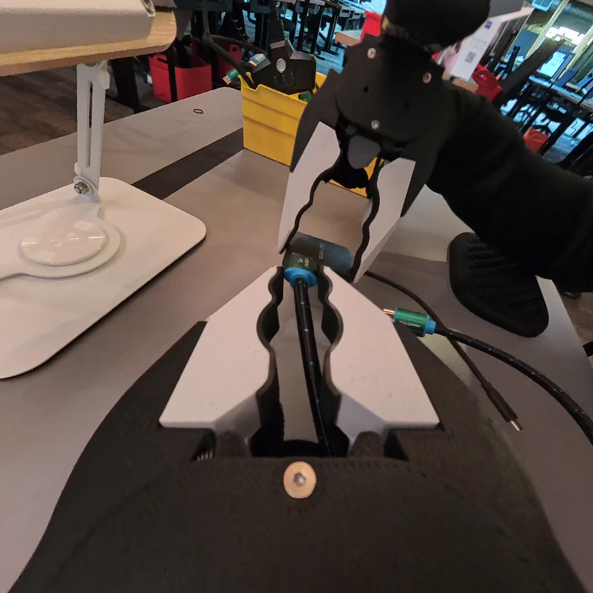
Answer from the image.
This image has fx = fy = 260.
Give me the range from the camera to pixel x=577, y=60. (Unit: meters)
Looks like 4.312 m.
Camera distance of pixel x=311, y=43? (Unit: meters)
Around 4.661 m.
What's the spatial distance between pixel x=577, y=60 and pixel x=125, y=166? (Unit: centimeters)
About 735.6 cm, straight-line.
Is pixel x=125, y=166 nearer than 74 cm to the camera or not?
yep
